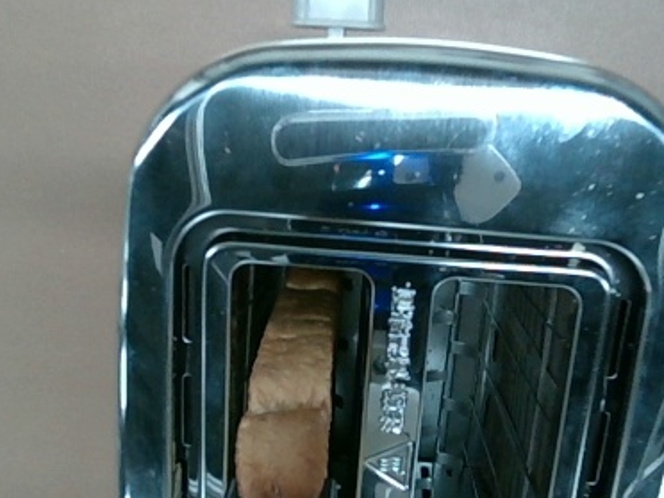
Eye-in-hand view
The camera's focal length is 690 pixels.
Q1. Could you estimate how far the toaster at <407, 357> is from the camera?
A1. roughly 177 millimeters

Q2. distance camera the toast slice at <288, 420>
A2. roughly 152 millimeters

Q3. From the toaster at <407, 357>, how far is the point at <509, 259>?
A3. roughly 36 millimeters

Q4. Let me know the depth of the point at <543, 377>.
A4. roughly 191 millimeters

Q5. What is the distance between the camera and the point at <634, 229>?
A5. roughly 164 millimeters

